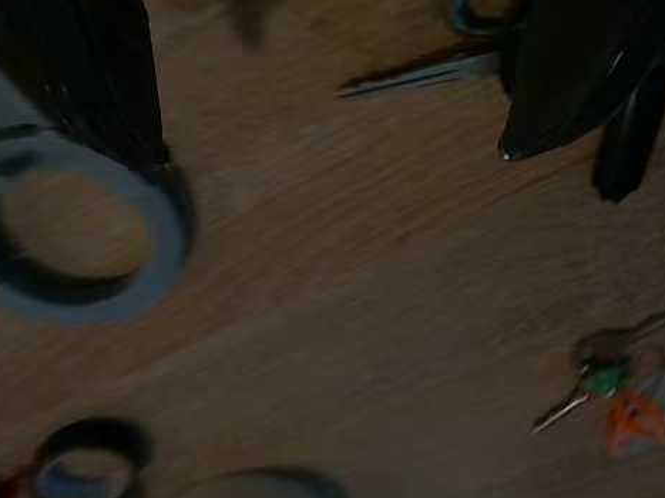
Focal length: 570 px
Which one is farther, camera-wise: point (x=50, y=444) or point (x=207, y=471)?
[A] point (x=207, y=471) [B] point (x=50, y=444)
Answer:
A
Tell me: point (x=608, y=349) or point (x=652, y=171), which is nearer the camera?
[A] point (x=652, y=171) [B] point (x=608, y=349)
Answer:
A
Estimate depth: point (x=432, y=145).
[A] 31.2 centimeters [B] 16.7 centimeters
Answer:
B
Give me the depth of point (x=272, y=263).
[A] 35.7 centimeters [B] 132.3 centimeters [C] 68.7 centimeters [D] 18.5 centimeters
Answer:
D
Give the depth of point (x=413, y=69) relative to the camera.
[A] 30.0 centimeters [B] 60.4 centimeters [C] 14.9 centimeters [D] 7.4 centimeters
Answer:
C
Say how far point (x=50, y=444) is from point (x=608, y=349).
[A] 11.1 centimeters [B] 5.3 centimeters [C] 23.4 centimeters
Answer:
C
